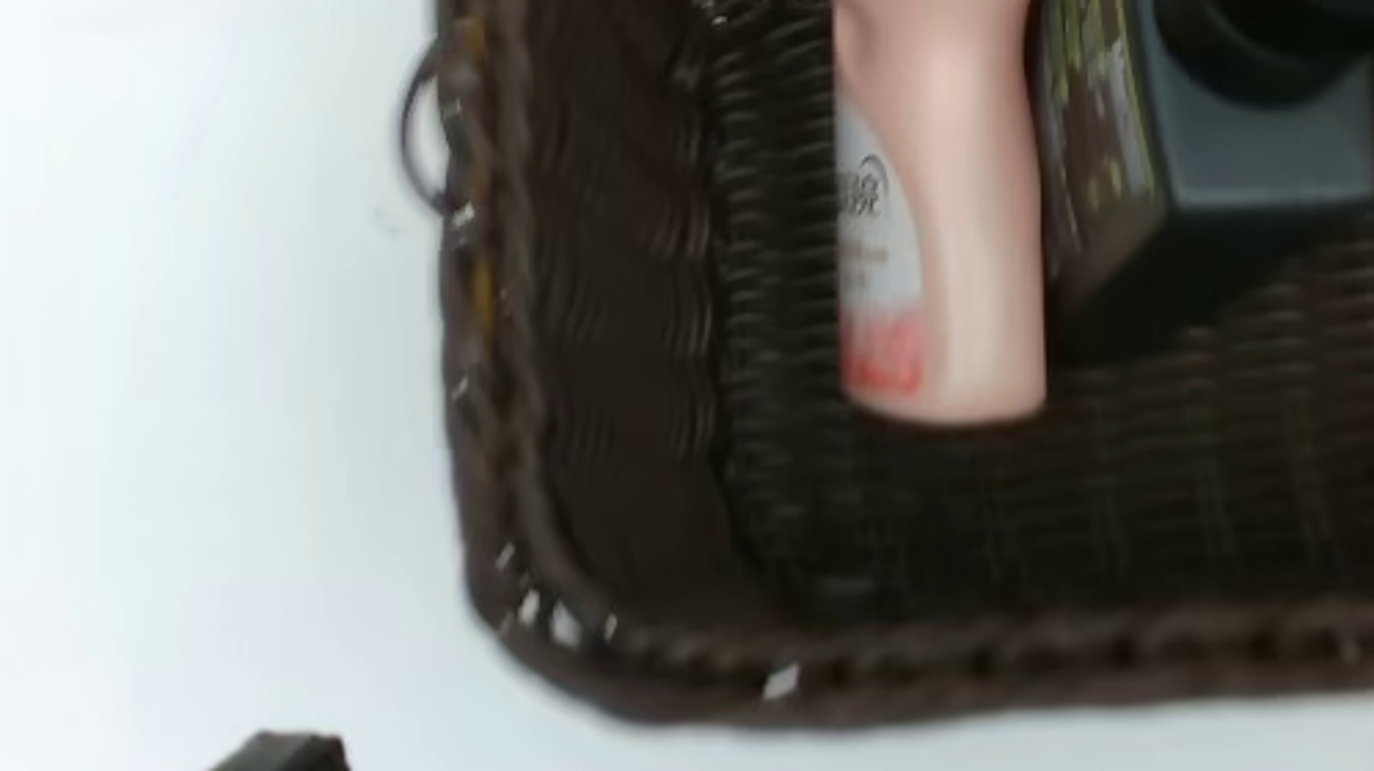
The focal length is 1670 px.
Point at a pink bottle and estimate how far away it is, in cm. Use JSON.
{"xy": [932, 114], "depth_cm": 27.9}
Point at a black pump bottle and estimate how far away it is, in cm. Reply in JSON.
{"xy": [1223, 34], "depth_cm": 22.8}
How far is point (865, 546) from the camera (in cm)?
33.9
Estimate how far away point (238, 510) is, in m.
0.339
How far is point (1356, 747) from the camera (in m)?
0.332
